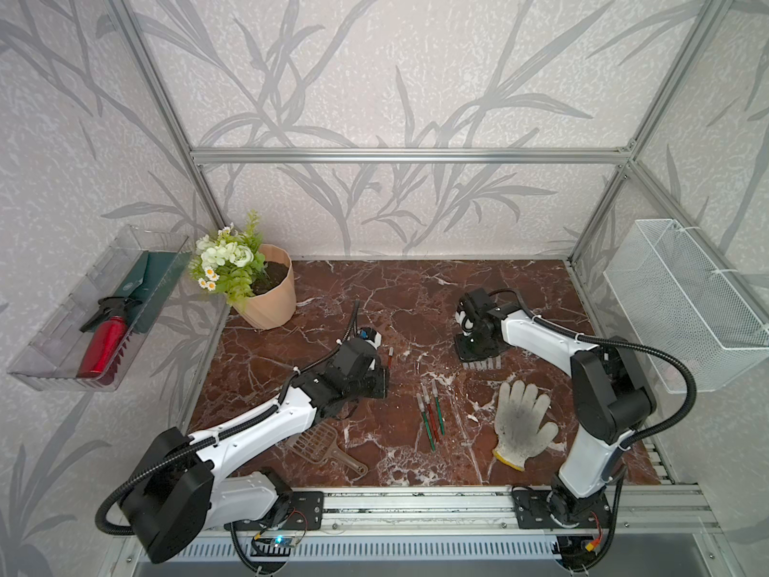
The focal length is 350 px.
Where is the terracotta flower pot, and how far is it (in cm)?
(273, 302), 91.6 cm
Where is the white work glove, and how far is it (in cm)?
(521, 435), 84.9 cm
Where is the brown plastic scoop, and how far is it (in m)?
(317, 443), 0.844 m
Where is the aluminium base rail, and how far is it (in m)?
(483, 511), 0.762 m
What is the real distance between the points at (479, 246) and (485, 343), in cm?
54.5
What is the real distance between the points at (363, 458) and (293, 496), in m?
0.165
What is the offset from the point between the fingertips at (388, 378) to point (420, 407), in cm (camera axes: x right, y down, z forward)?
8.1, 8.7, 5.7
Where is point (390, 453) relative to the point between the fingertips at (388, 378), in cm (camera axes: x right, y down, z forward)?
0.3, 17.3, -0.8
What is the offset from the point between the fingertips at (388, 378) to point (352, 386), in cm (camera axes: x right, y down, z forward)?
-6.8, -2.6, -16.3
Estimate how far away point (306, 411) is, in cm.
55.2
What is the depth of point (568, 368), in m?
0.545
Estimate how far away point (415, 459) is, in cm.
82.1
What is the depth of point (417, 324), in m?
1.067
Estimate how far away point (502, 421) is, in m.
0.871
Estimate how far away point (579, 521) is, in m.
0.684
